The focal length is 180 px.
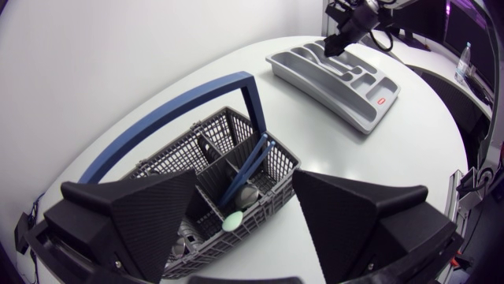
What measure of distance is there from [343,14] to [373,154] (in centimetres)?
30.2

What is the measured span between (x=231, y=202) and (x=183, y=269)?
13.7cm

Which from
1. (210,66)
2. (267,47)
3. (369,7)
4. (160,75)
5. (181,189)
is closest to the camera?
(181,189)

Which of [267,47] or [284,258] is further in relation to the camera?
[267,47]

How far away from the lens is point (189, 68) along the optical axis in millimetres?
624

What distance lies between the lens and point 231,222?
5.86 inches

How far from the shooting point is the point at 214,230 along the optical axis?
25.3 centimetres

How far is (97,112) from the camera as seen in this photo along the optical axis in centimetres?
43.9

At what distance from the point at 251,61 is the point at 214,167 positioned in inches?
19.64

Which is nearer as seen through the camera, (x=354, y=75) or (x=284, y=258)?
(x=284, y=258)

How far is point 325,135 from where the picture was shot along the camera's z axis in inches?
14.06

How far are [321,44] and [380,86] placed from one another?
27.4 centimetres

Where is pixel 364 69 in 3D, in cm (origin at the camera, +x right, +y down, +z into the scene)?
(36.8, -18.0, 43.4)

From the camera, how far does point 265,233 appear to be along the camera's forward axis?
246 millimetres

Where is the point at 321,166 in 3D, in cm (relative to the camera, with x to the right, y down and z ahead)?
(14.6, 7.2, 31.0)

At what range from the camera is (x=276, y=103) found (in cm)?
44.3

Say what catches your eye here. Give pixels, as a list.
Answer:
- flat blue hoop handle [181, 110]

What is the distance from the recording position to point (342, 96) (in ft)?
1.37
